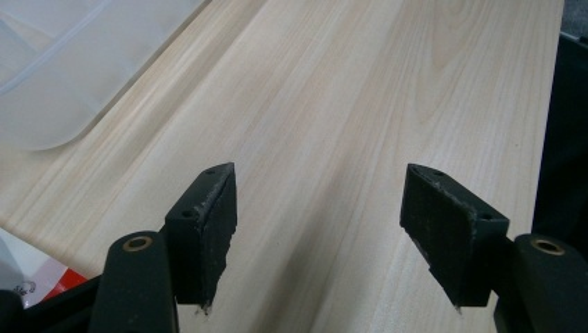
Tell me: point 504,269 or point 303,310, which is nearer the camera?

Point 504,269.

Tell me: point 495,71 or point 334,190, which is nearer the camera?

Point 334,190.

Tell me: point 96,20 or point 140,25, which is nearer the camera?

Point 96,20.

distance from camera to point 82,246? (Unit: cm)

13.2 cm.

For the log: distance between point 82,246 and point 96,20? (Unit: cm)

9.6 cm.

Give me the direct distance from point 495,71 to point 140,25. (Unit: cm)

20.2 cm.

